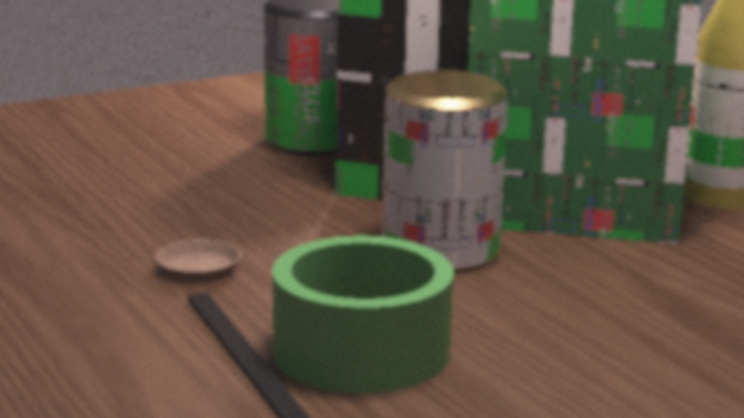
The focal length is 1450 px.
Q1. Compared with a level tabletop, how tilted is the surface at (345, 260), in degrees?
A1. 90°

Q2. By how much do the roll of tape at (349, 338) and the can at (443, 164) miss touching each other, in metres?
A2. 0.065 m

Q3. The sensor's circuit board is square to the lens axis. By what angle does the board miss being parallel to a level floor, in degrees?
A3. 69°

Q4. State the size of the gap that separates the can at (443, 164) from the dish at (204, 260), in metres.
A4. 0.089 m

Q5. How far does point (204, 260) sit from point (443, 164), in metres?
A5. 0.160 m

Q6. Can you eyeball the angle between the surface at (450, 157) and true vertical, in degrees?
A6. 0°

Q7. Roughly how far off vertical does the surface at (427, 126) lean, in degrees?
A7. 0°

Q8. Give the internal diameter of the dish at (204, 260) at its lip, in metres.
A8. 0.049 m

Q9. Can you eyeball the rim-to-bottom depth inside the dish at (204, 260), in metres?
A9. 0.007 m

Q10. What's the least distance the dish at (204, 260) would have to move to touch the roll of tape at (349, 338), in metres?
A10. 0.076 m

